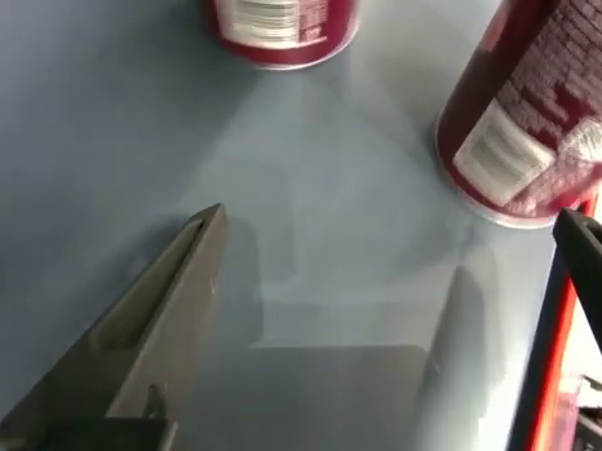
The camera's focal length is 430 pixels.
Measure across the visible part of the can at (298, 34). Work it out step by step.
Physical size ≈ 5.5 cm
Edges: (218, 34), (354, 34)
Apparent size = 354 - 218 = 136 px
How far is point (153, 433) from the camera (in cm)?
6.3
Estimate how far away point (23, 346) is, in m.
0.125
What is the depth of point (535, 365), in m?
0.143
